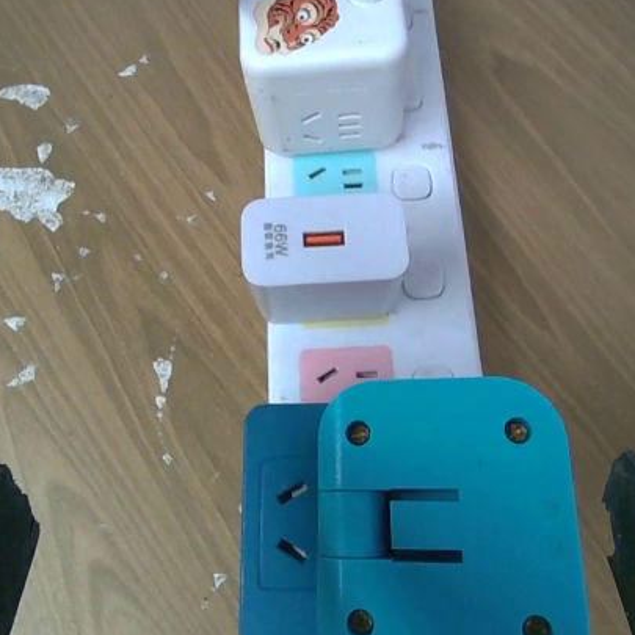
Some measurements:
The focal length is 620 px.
Vertical direction in the photo, the dark blue cube adapter to the plug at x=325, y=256: up.
For the dark blue cube adapter to be centred across the width of the image, it must move to the left.
